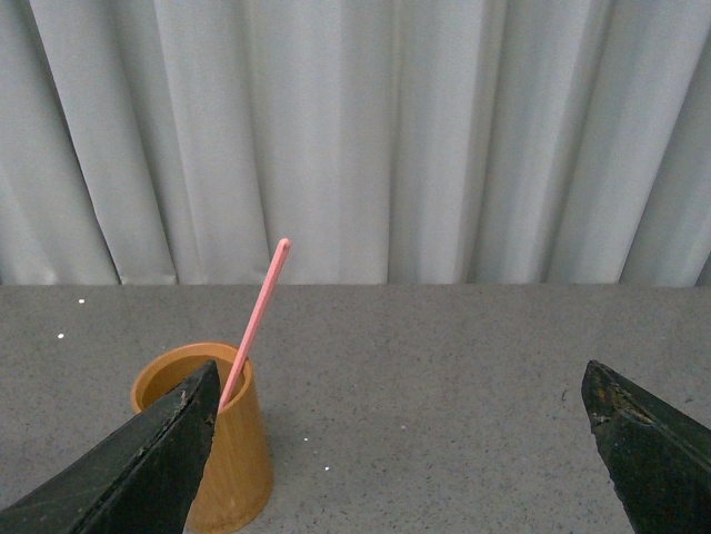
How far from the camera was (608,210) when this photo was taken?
61.9cm

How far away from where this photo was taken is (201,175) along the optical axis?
554 mm

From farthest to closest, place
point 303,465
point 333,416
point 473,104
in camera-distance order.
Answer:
point 473,104, point 333,416, point 303,465

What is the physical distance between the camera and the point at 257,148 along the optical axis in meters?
0.572

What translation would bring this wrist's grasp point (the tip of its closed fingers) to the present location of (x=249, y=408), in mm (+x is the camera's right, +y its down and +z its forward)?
(-83, 74, 211)

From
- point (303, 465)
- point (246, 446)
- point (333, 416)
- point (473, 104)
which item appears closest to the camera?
point (246, 446)

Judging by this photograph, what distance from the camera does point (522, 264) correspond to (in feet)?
2.157

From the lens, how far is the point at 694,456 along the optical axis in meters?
0.070

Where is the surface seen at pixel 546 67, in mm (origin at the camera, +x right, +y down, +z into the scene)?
(231, -249, 533)

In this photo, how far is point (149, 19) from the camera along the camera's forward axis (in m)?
0.491

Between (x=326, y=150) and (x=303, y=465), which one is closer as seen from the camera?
(x=303, y=465)

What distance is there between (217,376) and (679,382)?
21.88 inches

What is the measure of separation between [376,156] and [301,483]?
0.387m

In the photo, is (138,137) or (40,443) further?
(138,137)

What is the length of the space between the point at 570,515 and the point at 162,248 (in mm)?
575

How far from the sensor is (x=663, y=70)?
1.690 ft

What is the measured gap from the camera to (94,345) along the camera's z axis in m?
0.535

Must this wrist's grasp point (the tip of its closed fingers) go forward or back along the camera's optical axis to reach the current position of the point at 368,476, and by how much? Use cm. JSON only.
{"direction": "forward", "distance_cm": 28.5}

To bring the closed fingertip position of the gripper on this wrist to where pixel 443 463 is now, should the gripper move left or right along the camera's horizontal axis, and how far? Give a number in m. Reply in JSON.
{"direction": "right", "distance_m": 0.071}

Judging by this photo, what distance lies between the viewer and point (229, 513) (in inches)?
13.10

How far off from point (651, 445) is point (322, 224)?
55.2 cm

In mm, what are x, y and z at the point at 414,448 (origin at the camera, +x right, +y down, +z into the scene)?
(55, 164, 410)

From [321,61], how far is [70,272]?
0.471 meters

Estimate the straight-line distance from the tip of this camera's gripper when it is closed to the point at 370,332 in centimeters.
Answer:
46.0

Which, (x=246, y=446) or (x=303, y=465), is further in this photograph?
(x=303, y=465)

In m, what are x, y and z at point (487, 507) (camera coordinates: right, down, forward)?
(0.108, 0.193, 0.361)

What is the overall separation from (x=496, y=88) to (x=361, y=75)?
0.584 feet
